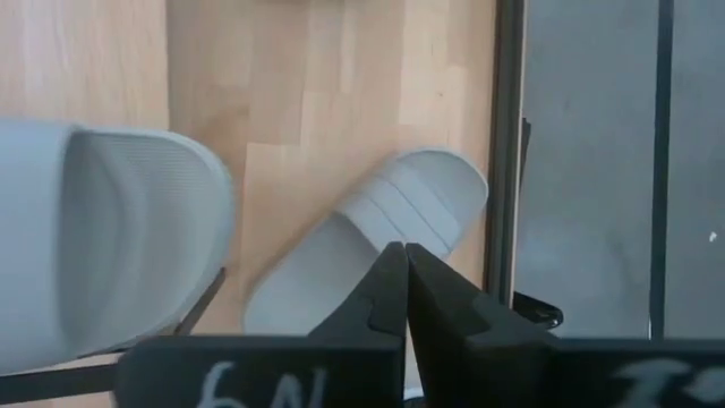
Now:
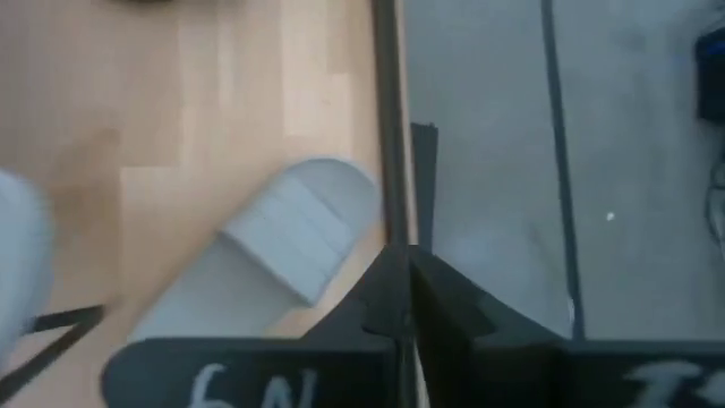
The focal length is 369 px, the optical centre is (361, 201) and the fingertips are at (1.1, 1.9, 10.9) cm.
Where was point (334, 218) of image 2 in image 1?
[444, 210]
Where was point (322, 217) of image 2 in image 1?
[434, 208]
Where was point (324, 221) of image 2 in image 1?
[436, 213]
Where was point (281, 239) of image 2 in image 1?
[393, 225]
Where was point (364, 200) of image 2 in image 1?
[472, 195]
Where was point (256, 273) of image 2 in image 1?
[363, 254]
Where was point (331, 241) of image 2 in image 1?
[439, 233]
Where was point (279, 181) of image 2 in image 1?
[391, 169]
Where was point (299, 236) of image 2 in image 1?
[411, 224]
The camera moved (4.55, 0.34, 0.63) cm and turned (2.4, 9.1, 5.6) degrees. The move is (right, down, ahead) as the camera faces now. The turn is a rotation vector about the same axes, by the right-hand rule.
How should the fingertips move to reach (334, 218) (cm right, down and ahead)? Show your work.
In image 1: (444, 210)
Lens distortion: small
Corrected for the turn = (444, 210) rotated by (-2.4, -9.1, -5.6) degrees = (385, 220)
Shift in x = 385 - 334 = 51 px
Pixels from centre = 385 - 361 = 24 px
Depth = (focal length * move right - pixels from centre * move ahead) / shift = (369 * 4.55 - 24 * 0.63) / 51 = (1678.95 - 15.12) / 51 = 1663.83 / 51 = 32.6 cm
Right of the camera = (x - centre x) * depth / focal length = (334 - 361) * 32.6 / 369 = -2.4 cm
Down from the camera = (y - centre y) * depth / focal length = (218 - 201) * 32.6 / 369 = 1.5 cm
Offset = (right, down, depth) - fingertips = (-2.4, 1.5, 32.6) - (1.1, 1.9, 10.9) = (-3.5, -0.4, 21.7) cm
Between the fingers? no
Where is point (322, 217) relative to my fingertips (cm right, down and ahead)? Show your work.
In image 1: (434, 208)
Lens distortion: small
Corrected for the turn = (434, 208) rotated by (-2.4, -9.1, -5.6) degrees = (376, 219)
Shift in x = 376 - 322 = 54 px
Pixels from centre = 376 - 361 = 15 px
Depth = (focal length * move right - pixels from centre * move ahead) / shift = (369 * 4.55 - 15 * 0.63) / 54 = (1678.95 - 9.45) / 54 = 1669.5 / 54 = 30.9 cm
Right of the camera = (x - centre x) * depth / focal length = (322 - 361) * 30.9 / 369 = -3.3 cm
Down from the camera = (y - centre y) * depth / focal length = (217 - 201) * 30.9 / 369 = 1.3 cm
Offset = (right, down, depth) - fingertips = (-3.3, 1.3, 30.9) - (1.1, 1.9, 10.9) = (-4.4, -0.6, 20.0) cm
Between the fingers? no
